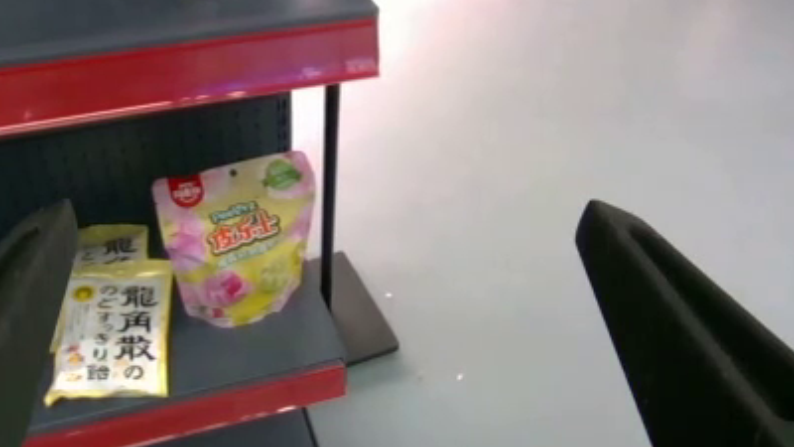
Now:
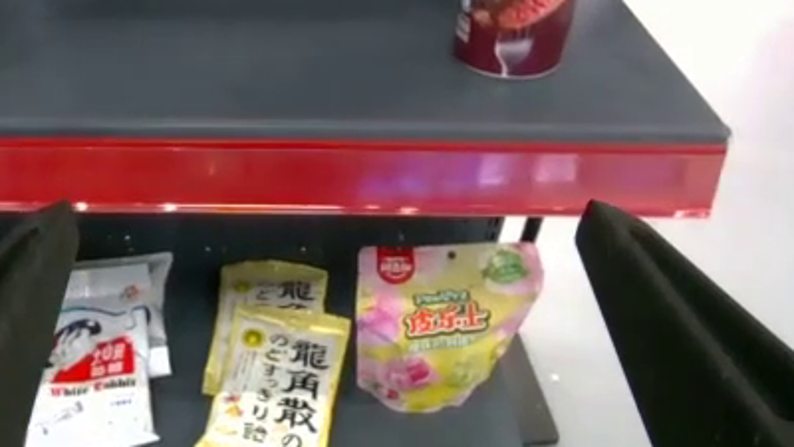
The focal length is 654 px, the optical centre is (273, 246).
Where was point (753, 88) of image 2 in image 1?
[511, 22]
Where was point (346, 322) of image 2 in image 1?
[166, 262]
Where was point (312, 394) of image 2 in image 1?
[146, 328]
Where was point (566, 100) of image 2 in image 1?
[257, 3]
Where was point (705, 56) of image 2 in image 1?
[470, 1]
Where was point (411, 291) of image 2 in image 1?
[206, 211]
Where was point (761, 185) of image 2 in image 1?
[529, 102]
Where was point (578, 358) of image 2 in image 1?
[406, 275]
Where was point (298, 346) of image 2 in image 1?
[127, 292]
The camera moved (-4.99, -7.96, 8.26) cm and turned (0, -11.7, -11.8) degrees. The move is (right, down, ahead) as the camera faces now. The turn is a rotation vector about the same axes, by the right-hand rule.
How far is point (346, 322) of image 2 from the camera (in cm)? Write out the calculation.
Same point in image 1: (166, 262)
Lens distortion: small
With the camera's turn undone = (166, 262) rotated by (0, 11.7, 11.8) degrees = (299, 253)
Disparity in y = 253 - 322 = -69 px
Pixels from centre = 253 - 246 = 7 px
Depth = (focal length * move down - pixels from centre * move ahead) / disparity = (654 * (-7.96) - 7 * 8.26) / (-69) = (-5205.84 - 57.82) / (-69) = -5263.66 / (-69) = 76.3 cm
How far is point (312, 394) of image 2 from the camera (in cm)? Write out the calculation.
Same point in image 1: (146, 328)
Lens distortion: small
With the camera's turn undone = (146, 328) rotated by (0, 11.7, 11.8) degrees = (266, 313)
Disparity in y = 313 - 394 = -81 px
Pixels from centre = 313 - 246 = 67 px
Depth = (focal length * move down - pixels from centre * move ahead) / disparity = (654 * (-7.96) - 67 * 8.26) / (-81) = (-5205.84 - 553.42) / (-81) = -5759.26 / (-81) = 71.1 cm
